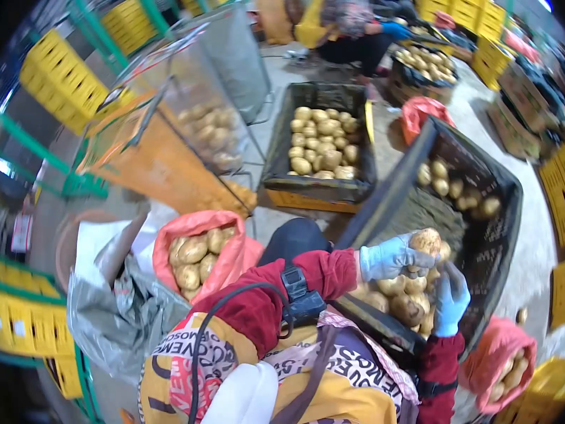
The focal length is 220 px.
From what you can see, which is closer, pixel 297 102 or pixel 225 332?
pixel 225 332

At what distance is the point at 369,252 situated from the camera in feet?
1.089

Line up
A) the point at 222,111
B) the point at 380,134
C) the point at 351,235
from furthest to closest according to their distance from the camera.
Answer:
the point at 380,134, the point at 222,111, the point at 351,235

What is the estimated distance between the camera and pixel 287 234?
1.584 feet

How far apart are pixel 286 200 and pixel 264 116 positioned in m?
0.637

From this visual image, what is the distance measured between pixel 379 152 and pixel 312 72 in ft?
2.615

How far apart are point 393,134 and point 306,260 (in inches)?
37.79

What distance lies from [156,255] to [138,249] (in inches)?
9.00

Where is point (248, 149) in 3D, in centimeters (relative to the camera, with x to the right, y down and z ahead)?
(-17.5, -32.2, 107.5)

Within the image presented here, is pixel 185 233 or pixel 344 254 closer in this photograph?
pixel 344 254

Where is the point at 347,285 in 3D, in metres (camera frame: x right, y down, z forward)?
(0.107, 0.122, 0.332)

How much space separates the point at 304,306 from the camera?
31.1 centimetres

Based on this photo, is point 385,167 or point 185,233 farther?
point 385,167

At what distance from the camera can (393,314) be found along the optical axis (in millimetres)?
422

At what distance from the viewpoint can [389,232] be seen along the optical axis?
1.941 feet

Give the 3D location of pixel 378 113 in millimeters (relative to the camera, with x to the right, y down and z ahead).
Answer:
(533, -559, 1047)

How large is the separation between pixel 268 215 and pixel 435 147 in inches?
28.80

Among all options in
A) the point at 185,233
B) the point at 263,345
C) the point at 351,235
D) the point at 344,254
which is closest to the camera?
the point at 263,345

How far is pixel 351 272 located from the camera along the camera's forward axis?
0.328 meters

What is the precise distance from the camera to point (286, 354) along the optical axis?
23.3cm

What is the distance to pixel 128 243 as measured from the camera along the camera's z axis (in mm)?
631

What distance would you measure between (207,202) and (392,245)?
836 mm

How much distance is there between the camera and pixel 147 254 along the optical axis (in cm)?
70.2
